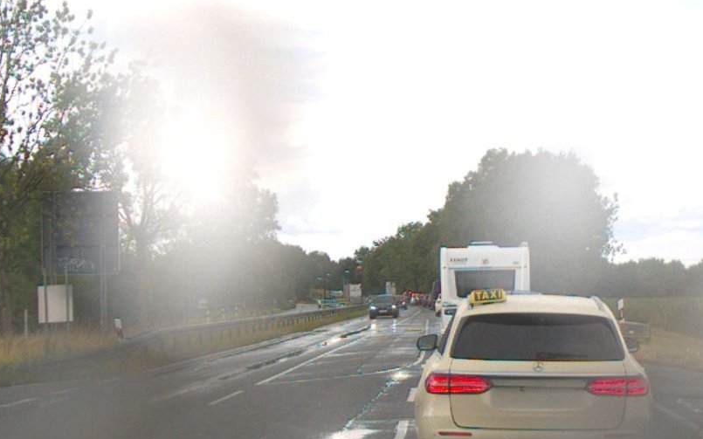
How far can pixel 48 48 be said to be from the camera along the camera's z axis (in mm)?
45872

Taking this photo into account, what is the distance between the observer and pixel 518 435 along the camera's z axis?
989 cm

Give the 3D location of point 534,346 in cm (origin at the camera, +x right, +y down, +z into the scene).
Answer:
(130, 86, 995)

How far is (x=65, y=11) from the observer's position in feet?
156

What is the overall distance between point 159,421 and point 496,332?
9262mm

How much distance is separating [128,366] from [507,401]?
23.6 meters

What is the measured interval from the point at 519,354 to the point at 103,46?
38.2 m

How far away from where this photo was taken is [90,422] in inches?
723

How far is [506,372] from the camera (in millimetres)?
9949

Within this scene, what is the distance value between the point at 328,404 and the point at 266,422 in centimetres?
247

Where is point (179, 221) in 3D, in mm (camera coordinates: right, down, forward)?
(-7289, 111, 61300)

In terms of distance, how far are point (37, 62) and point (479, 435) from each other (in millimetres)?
37988

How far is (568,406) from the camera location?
9984mm

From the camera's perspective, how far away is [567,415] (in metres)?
9.87

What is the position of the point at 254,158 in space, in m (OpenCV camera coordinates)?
(-4.20, -2.54, 62.74)

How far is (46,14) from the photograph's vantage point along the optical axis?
47.2 metres

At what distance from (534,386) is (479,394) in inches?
15.4

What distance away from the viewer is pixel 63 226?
45238 mm
